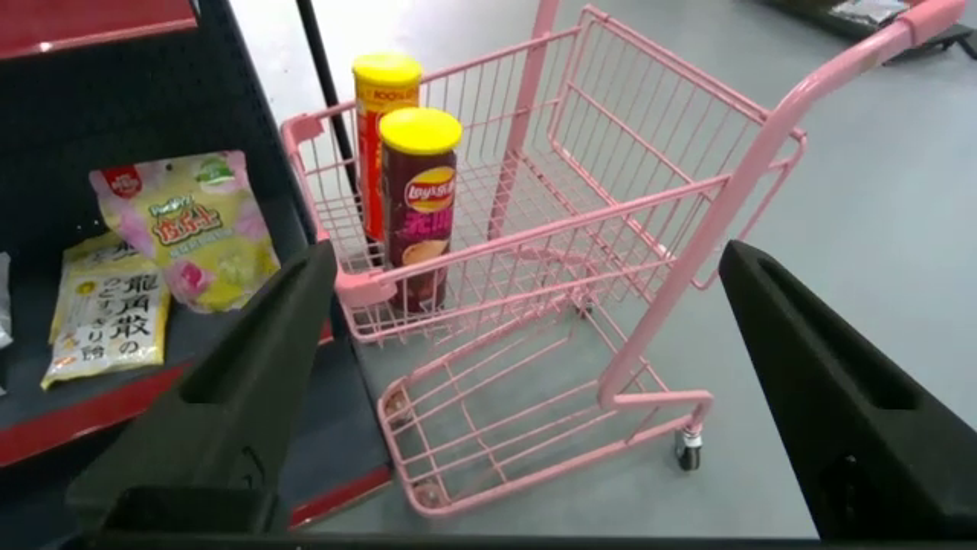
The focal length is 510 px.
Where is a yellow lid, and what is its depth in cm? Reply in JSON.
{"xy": [422, 130], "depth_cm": 42.7}
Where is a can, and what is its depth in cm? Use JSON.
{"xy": [385, 71], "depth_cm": 50.7}
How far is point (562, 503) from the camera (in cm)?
101.6
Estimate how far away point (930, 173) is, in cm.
173.4
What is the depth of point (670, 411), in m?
1.084
